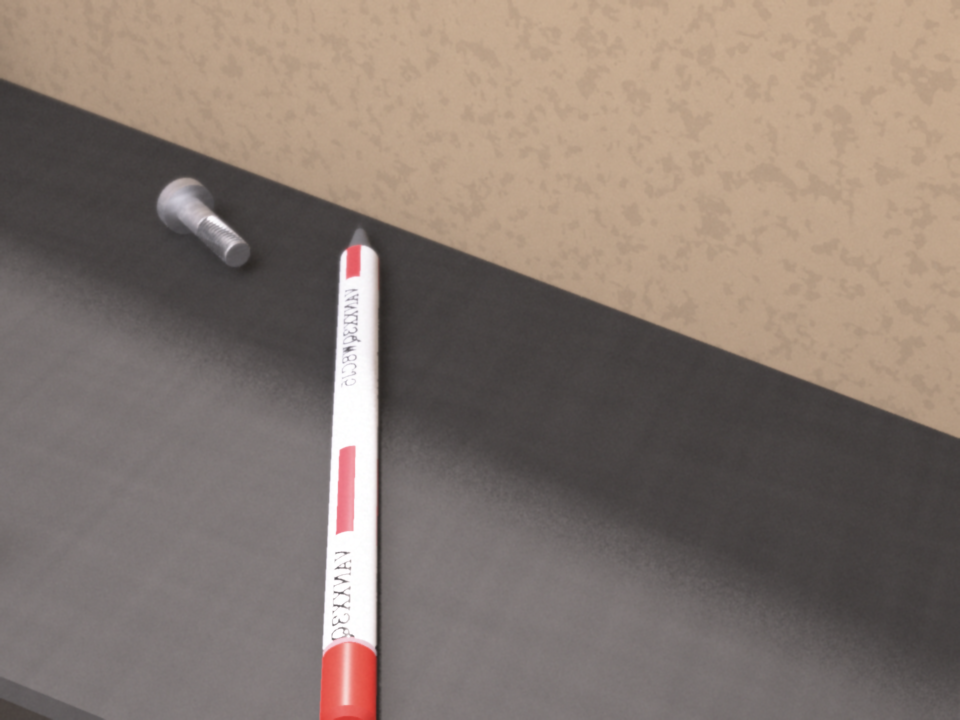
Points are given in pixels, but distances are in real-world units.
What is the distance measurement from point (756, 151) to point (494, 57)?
0.053 meters

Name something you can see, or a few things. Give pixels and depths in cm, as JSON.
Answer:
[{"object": "pen", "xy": [353, 496], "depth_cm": 20.4}]

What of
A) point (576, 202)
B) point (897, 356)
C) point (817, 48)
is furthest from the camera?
point (576, 202)

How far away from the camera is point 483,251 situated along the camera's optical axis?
26.7 centimetres

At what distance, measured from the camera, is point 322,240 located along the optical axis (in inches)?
10.79

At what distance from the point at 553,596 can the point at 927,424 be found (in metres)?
0.077

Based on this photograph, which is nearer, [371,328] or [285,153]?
[371,328]

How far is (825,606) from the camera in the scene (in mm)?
196

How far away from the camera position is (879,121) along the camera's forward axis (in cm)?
20.1

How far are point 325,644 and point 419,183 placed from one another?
0.371ft

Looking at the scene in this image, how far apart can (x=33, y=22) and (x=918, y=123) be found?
214 millimetres

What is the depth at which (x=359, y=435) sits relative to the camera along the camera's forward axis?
21.5cm

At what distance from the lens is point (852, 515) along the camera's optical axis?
210mm

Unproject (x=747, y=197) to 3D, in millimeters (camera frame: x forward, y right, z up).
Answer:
(223, 46, 28)

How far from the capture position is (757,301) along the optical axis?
234 millimetres

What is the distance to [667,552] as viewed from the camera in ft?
0.671

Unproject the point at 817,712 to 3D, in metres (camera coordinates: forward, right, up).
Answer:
(0.181, 0.047, -0.049)

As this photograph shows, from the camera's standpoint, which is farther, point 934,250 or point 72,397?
point 72,397
